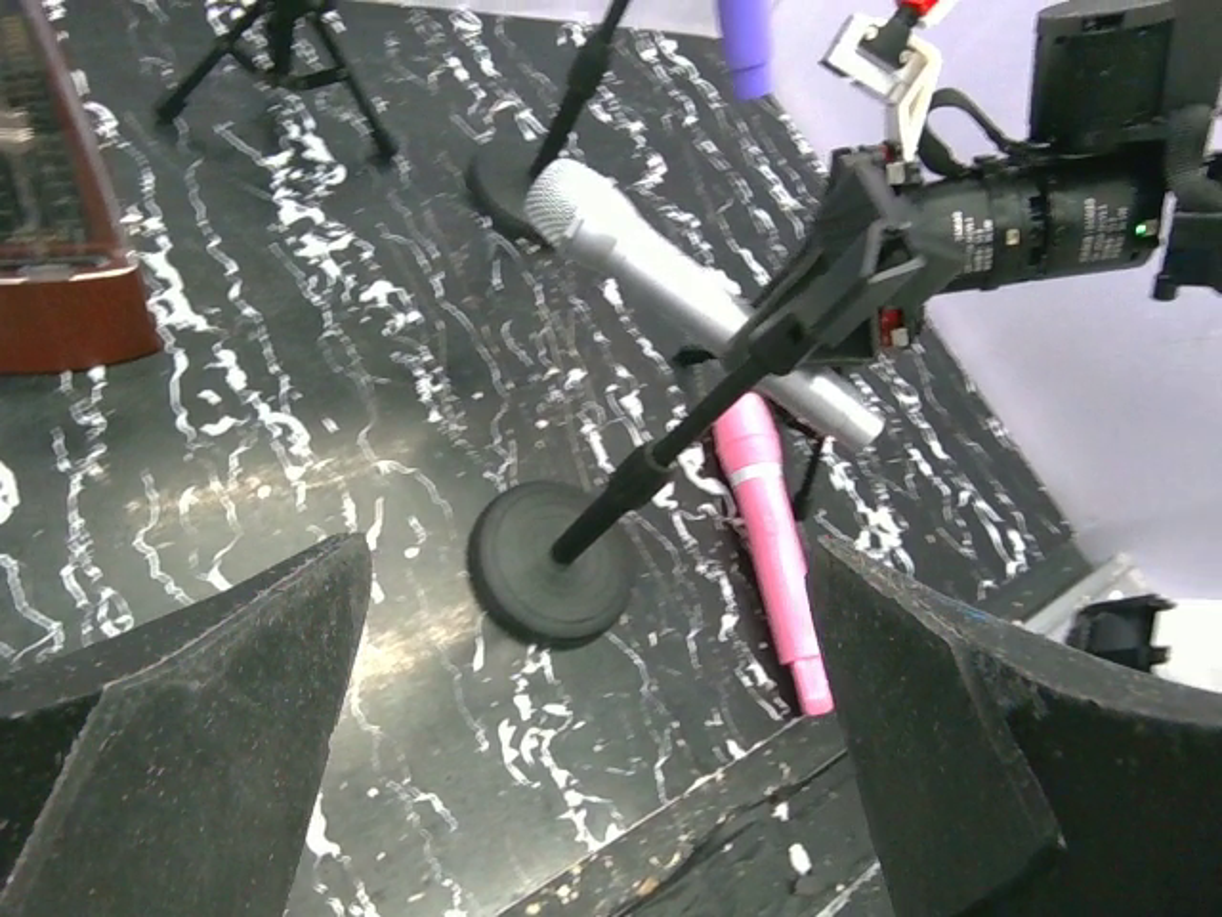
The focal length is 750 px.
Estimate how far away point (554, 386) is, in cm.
55.0
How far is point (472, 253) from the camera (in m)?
0.577
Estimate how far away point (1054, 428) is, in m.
0.753
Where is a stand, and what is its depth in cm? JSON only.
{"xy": [503, 170], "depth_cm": 61.6}
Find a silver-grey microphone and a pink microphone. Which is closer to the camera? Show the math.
Silver-grey microphone: pixel (579, 211), depth: about 38.9 cm
Pink microphone: pixel (745, 434), depth: about 55.5 cm
Compare the depths: 38.9 < 55.5
Closer to the camera: silver-grey microphone
